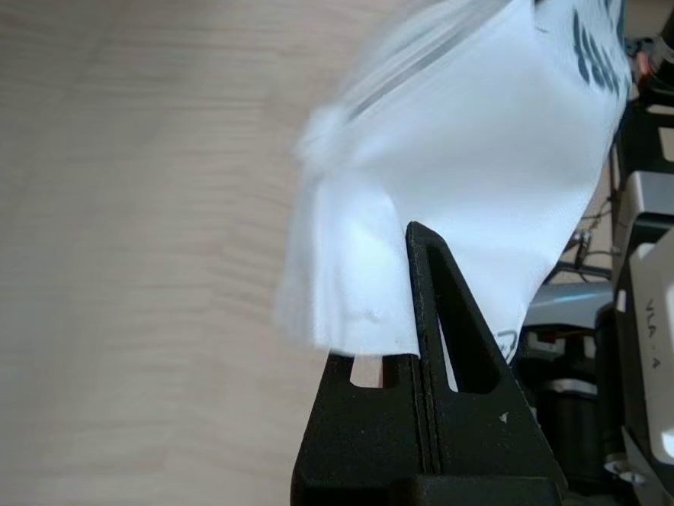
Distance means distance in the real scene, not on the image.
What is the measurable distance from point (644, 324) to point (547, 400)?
15.83 inches

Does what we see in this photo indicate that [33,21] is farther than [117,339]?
Yes

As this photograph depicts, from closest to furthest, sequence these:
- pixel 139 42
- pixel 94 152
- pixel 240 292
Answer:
pixel 240 292
pixel 94 152
pixel 139 42

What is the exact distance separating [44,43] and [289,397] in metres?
0.322

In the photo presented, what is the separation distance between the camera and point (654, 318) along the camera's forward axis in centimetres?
41.8

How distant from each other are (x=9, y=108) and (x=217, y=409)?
256mm

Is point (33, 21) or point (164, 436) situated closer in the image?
point (164, 436)

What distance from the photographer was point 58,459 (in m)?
0.231

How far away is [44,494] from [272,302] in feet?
0.436

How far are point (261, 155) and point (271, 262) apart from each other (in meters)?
0.079

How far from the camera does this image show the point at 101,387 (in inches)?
9.76

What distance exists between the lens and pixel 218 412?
0.240 meters

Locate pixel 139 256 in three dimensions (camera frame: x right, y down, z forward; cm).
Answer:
(-11.1, 0.1, 28.4)

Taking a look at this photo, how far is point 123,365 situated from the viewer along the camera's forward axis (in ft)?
0.830

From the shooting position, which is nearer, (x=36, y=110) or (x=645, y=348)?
(x=36, y=110)

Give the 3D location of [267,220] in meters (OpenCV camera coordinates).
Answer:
(-0.040, -0.019, 0.294)

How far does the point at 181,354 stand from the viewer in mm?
255

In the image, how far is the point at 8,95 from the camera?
13.57 inches

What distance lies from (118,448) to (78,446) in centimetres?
1.9

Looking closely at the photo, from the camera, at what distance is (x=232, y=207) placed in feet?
0.981

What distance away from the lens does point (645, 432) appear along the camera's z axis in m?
0.404

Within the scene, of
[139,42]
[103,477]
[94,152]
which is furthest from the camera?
[139,42]

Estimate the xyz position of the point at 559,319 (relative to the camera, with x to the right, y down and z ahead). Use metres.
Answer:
(0.370, 0.109, 0.799)
